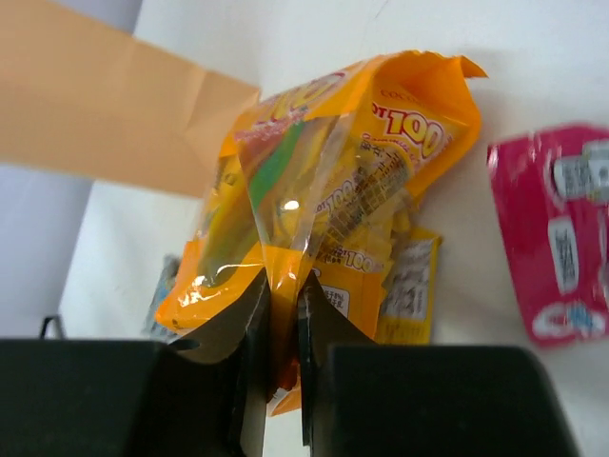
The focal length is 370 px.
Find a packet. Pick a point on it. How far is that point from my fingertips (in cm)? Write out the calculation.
Where the fingertips would meet: at (288, 275), depth ≈ 14.9 cm
Packet: at (548, 173), depth ≈ 13.5 cm
Ahead = object depth - fingertip depth = 13.5 - 14.9 = -1.4 cm
Right of the fingertips ≈ 9.6 cm
Down from the fingertips ≈ -3.9 cm
Total distance = √(ahead² + right² + down²) = √((-1.4)² + 9.6² + (-3.9)²) = 10.5 cm
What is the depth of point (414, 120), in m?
0.15
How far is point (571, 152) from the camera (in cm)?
13.3
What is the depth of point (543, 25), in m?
0.17
